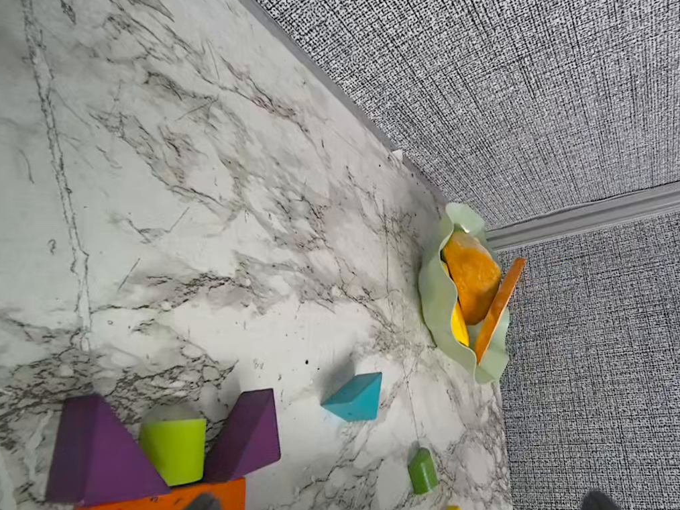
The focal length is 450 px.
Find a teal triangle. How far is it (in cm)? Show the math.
Location: (354, 402)
Edges: (330, 396), (379, 396)
Apparent span = 379 − 330 = 49 px
True span ≈ 4.1 cm
Depth = focal length × true span / apparent span = 450 × 4.1 / 49 = 37.7 cm
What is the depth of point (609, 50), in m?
0.500
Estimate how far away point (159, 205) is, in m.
0.264
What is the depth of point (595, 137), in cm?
63.5
